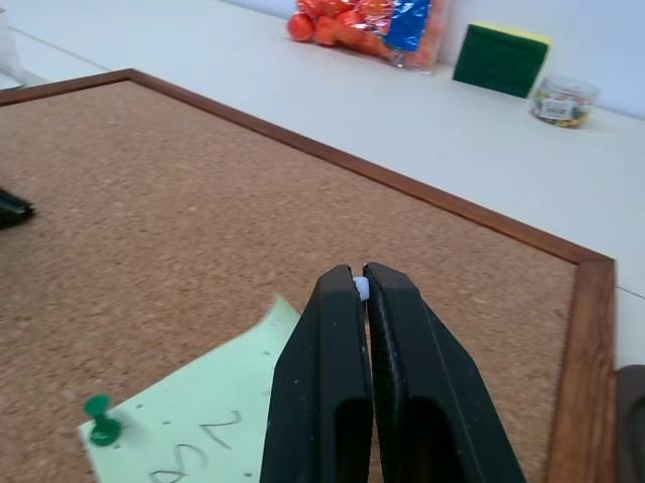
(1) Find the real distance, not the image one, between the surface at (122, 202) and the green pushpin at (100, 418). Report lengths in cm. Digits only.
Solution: 12
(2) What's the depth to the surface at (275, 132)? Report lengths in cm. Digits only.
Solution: 28
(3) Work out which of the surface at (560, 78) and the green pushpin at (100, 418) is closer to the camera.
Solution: green pushpin at (100, 418)
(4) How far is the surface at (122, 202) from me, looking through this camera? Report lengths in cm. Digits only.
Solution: 20
